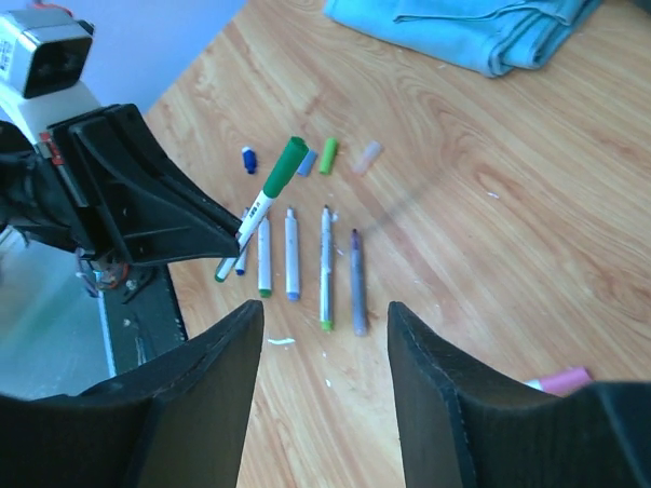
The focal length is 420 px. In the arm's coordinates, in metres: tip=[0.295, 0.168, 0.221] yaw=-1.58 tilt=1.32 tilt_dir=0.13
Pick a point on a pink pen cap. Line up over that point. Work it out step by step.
Pink pen cap: pixel (565, 382)
Spot straight below the gripper: (468, 381)
Gap right in the picture ≈ 0.065 m
Gap up in the picture ≈ -0.007 m
Picture right, in the arm's axes = (cos(yaw), sin(yaw)) = (cos(-1.58), sin(-1.58)) = (-0.009, -1.000)
Picture up, in the arm's axes = (-sin(yaw), cos(yaw)) = (1.000, -0.009)
Move = gap right * picture right + gap up * picture up = 0.065 * (-0.009, -1.000) + (-0.007) * (1.000, -0.009) = (-0.008, -0.065) m
Goal = tip + move = (0.295, 0.168) + (-0.008, -0.065) = (0.287, 0.103) m
Distance to move = sqrt((-0.008)^2 + (-0.065)^2) = 0.065 m
Already lined up (within 0.02 m)? 0.065 >= 0.02, so no
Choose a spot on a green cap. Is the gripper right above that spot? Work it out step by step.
Green cap: pixel (296, 150)
Spot straight below the gripper: (468, 381)
Gap right in the picture ≈ -0.037 m
Gap up in the picture ≈ 0.103 m
Picture right, in the arm's axes = (cos(yaw), sin(yaw)) = (cos(-1.58), sin(-1.58)) = (-0.009, -1.000)
Picture up, in the arm's axes = (-sin(yaw), cos(yaw)) = (1.000, -0.009)
Move = gap right * picture right + gap up * picture up = -0.037 * (-0.009, -1.000) + 0.103 * (1.000, -0.009) = (0.103, 0.036) m
Goal = tip + move = (0.295, 0.168) + (0.103, 0.036) = (0.398, 0.204) m
Distance to move = sqrt(0.103^2 + 0.036^2) = 0.109 m
Lined up (within 0.02 m)? 0.109 >= 0.02, so no
